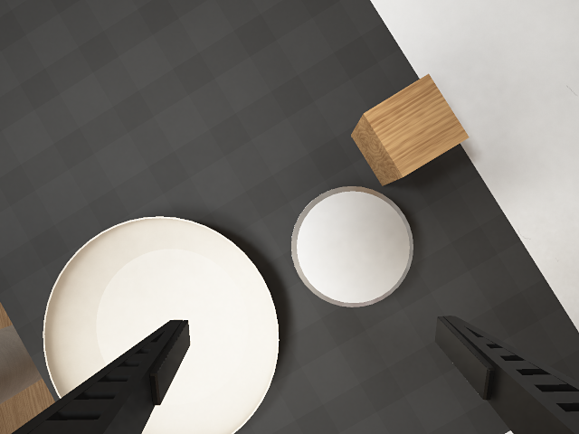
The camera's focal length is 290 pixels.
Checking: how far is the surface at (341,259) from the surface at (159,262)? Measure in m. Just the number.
0.148
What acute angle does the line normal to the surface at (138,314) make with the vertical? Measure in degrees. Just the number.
0
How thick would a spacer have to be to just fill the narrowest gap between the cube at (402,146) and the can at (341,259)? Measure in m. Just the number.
0.012
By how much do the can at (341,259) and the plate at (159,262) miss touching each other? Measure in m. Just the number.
0.025
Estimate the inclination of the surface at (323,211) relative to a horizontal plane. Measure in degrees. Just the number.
0
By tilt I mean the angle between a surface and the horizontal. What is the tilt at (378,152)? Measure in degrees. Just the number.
90
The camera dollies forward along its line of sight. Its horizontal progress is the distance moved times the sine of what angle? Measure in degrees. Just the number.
2
